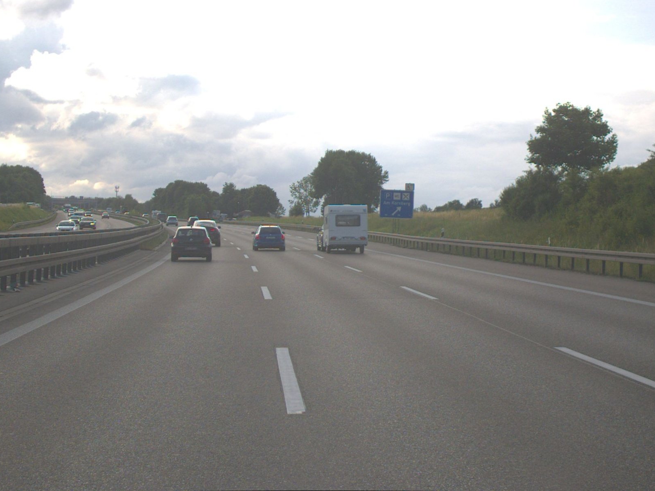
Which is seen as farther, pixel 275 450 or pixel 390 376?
pixel 390 376

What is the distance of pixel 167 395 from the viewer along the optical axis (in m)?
12.3

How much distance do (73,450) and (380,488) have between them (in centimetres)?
243

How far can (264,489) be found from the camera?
8.00 meters

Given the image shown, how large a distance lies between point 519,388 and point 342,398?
1914mm

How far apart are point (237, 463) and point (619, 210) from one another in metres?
57.1

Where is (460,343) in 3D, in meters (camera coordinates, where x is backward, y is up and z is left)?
(-18.00, -1.25, -1.70)

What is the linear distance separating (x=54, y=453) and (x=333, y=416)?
8.51ft

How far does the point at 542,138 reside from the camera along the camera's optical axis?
7977cm

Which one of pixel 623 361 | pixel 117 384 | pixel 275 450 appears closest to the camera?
pixel 275 450

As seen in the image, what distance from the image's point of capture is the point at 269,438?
996 centimetres

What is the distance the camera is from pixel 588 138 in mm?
77354

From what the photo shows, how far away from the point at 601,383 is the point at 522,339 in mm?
4967

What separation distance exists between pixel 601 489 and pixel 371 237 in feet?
207

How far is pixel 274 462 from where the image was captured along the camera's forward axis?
887 cm

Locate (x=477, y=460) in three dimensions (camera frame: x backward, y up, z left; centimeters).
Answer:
(-901, -137, -96)

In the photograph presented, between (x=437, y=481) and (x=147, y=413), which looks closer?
(x=437, y=481)

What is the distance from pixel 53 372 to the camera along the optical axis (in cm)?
1426

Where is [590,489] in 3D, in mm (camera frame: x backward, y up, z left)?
(-8057, -1387, -1504)

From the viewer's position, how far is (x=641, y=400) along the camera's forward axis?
12.2m

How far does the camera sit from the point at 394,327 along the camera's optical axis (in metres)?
20.6

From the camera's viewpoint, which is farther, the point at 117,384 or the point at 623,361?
the point at 623,361

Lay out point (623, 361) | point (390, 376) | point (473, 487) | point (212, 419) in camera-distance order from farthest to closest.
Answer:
point (623, 361), point (390, 376), point (212, 419), point (473, 487)
